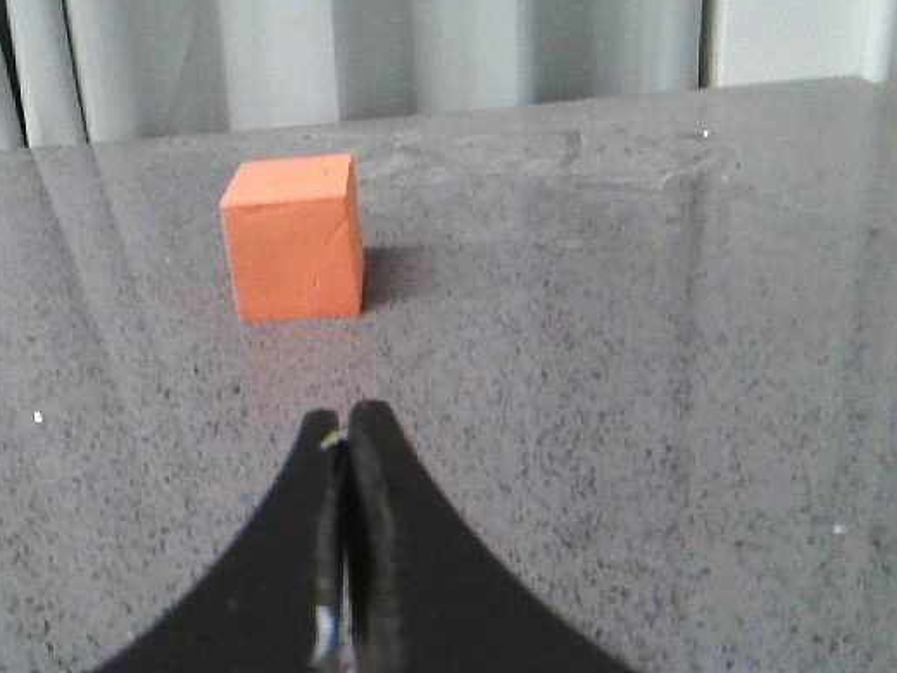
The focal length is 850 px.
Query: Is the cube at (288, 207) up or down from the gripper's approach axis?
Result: The gripper should go down.
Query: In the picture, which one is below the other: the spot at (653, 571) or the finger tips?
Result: The spot at (653, 571) appears below the finger tips in the picture.
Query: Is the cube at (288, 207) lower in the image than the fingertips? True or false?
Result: False.
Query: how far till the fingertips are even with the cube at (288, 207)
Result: It's 27.1 centimetres.
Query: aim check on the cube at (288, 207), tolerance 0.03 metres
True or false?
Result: False.
